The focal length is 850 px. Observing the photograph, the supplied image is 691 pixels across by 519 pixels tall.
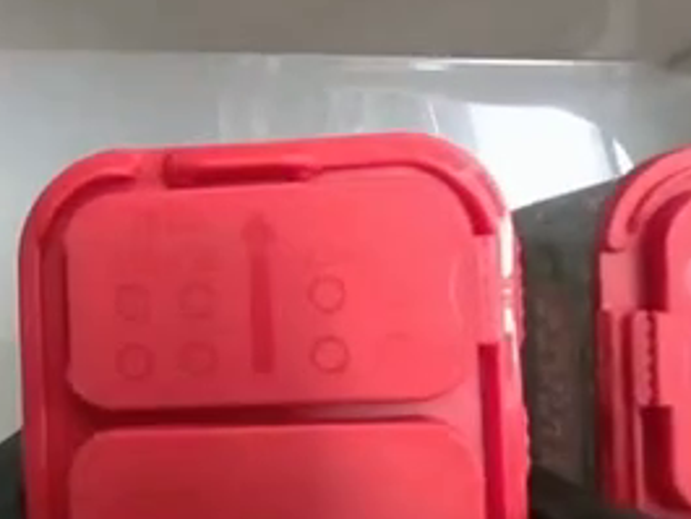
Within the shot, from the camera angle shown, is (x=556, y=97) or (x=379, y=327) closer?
(x=379, y=327)

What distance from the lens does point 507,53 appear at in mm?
178

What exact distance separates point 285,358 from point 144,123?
10.7 cm

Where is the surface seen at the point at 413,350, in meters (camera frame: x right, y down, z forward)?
(0.006, 0.008, 0.079)

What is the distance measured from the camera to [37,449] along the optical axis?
75mm

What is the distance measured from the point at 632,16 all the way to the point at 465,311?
10.5cm

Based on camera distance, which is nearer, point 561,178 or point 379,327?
point 379,327

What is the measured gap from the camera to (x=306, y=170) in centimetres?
8.0

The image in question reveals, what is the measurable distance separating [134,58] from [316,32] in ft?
0.122

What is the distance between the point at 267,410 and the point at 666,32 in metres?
0.125

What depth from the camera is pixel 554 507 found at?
0.084 m

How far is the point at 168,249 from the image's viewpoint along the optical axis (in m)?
0.077

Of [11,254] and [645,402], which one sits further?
[11,254]

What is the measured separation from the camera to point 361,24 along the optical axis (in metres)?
0.167

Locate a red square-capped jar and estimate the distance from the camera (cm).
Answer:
[275,468], 7.6 cm

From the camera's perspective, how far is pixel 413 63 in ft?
0.586

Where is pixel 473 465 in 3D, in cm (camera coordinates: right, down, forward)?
(1.1, 1.9, 7.8)

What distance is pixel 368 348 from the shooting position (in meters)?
0.078
